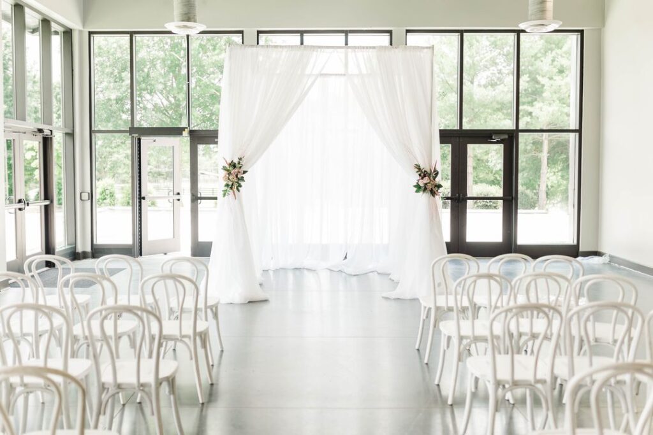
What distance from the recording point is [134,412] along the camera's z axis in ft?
12.3

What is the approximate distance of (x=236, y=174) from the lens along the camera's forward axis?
719 cm

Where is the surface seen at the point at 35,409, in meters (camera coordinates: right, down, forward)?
(-1.79, 1.18, 3.77)

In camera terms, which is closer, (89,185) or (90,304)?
(90,304)

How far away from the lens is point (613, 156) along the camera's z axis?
983 centimetres

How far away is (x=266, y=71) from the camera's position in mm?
7500

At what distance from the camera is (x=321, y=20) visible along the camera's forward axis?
10055 mm

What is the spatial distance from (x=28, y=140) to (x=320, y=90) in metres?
4.30

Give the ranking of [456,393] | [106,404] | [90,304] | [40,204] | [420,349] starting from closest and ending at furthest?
1. [106,404]
2. [456,393]
3. [420,349]
4. [90,304]
5. [40,204]

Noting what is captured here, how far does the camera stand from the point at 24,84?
865 cm

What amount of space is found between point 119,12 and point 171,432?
333 inches

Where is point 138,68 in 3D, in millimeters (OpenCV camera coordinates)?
(-3164, -2506, 10312)

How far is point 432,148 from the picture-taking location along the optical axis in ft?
24.9

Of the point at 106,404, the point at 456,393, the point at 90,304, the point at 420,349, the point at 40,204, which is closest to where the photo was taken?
the point at 106,404

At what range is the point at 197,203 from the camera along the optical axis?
10.4m

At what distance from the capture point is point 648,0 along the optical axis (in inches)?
343

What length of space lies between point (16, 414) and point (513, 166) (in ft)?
28.6

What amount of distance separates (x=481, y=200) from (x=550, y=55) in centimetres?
269

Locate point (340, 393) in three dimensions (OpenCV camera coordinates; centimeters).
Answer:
(9, 118, 410)

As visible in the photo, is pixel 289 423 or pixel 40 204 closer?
pixel 289 423

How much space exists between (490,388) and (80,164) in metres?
8.82

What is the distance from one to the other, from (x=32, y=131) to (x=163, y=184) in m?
2.31

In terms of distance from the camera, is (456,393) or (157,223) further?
(157,223)
